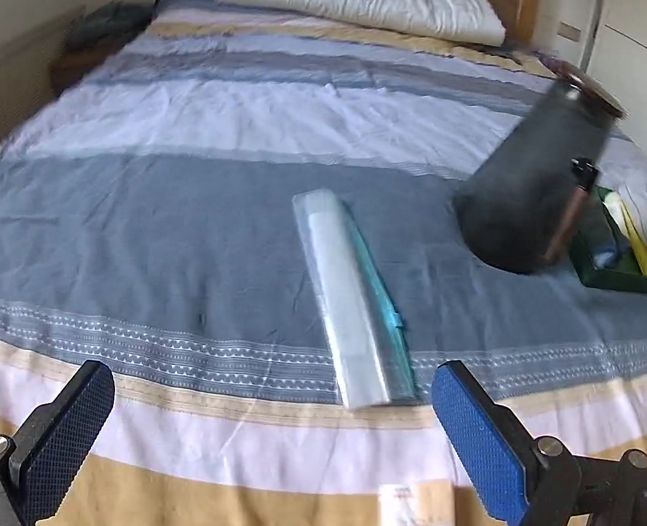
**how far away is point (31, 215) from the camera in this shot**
Point (31, 215) sits about 0.345 metres away.

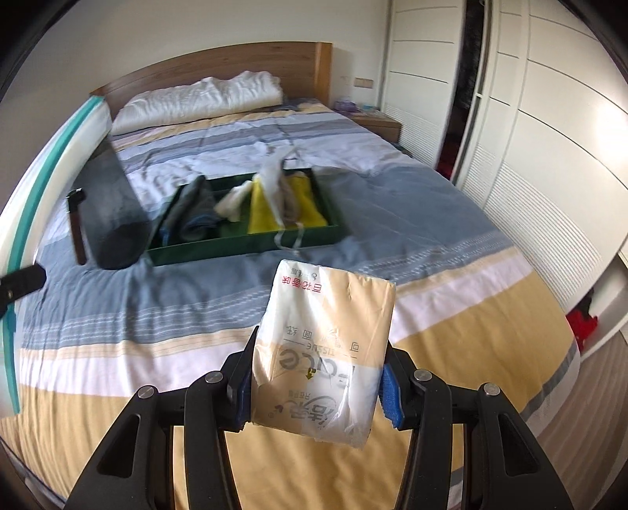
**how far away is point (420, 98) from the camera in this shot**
Point (420, 98) sits about 1.146 metres away.

